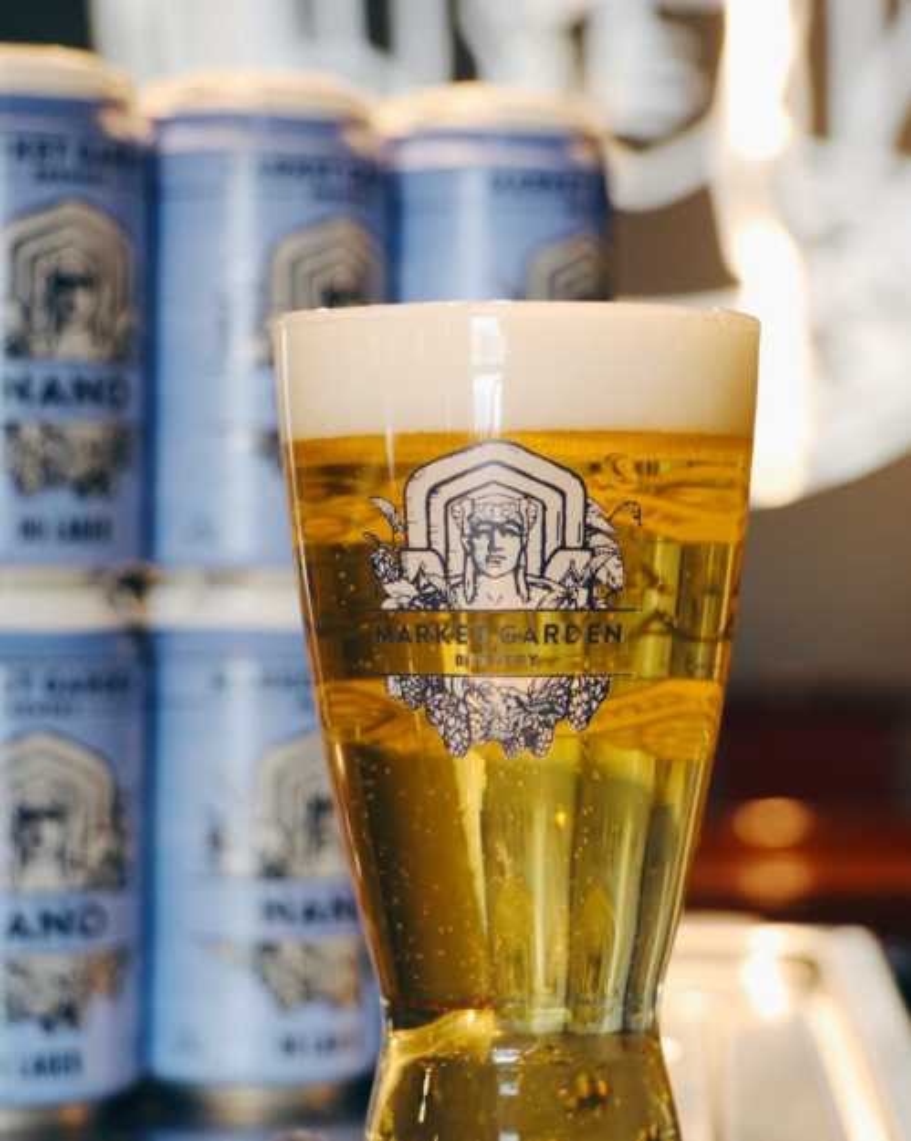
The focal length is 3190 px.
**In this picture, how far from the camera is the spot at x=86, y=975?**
0.812 metres

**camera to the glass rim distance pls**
0.646 metres

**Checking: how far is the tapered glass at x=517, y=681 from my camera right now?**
0.642 metres

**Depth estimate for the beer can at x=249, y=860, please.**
0.821 metres

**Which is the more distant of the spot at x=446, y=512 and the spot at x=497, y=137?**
The spot at x=497, y=137

